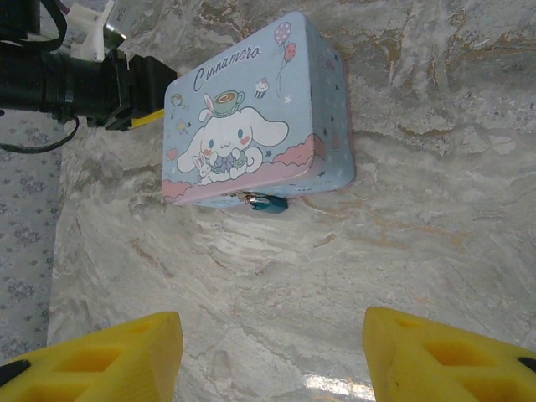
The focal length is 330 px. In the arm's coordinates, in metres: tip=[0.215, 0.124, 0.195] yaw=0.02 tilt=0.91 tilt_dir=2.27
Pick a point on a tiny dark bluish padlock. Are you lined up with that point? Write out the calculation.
Tiny dark bluish padlock: pixel (270, 203)
Spot straight below the gripper: (432, 290)
Offset right in the image ≈ -0.126 m
Offset up in the image ≈ 0.076 m
Image right, in the arm's axes = (cos(yaw), sin(yaw)) = (cos(0.02), sin(0.02)) = (1.000, 0.020)
Image up, in the arm's axes = (-sin(yaw), cos(yaw)) = (-0.020, 1.000)
Move = offset right × image right + offset up × image up = -0.126 × (1.000, 0.020) + 0.076 × (-0.020, 1.000) = (-0.128, 0.073) m
New position = tip + move = (0.215, 0.124) + (-0.128, 0.073) = (0.087, 0.197) m
Distance to move = √((-0.128)² + 0.073²) = 0.147 m
Lined up (within 0.02 m)? 0.147 ≥ 0.02, so no
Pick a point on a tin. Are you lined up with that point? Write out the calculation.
Tin: pixel (255, 117)
Spot straight below the gripper: (432, 290)
Offset right in the image ≈ -0.097 m
Offset up in the image ≈ 0.133 m
Image right, in the arm's axes = (cos(yaw), sin(yaw)) = (cos(0.02), sin(0.02)) = (1.000, 0.020)
Image up, in the arm's axes = (-sin(yaw), cos(yaw)) = (-0.020, 1.000)
Move = offset right × image right + offset up × image up = -0.097 × (1.000, 0.020) + 0.133 × (-0.020, 1.000) = (-0.100, 0.131) m
New position = tip + move = (0.215, 0.124) + (-0.100, 0.131) = (0.115, 0.255) m
Distance to move = √((-0.100)² + 0.131²) = 0.165 m
Lined up (within 0.02 m)? 0.165 ≥ 0.02, so no
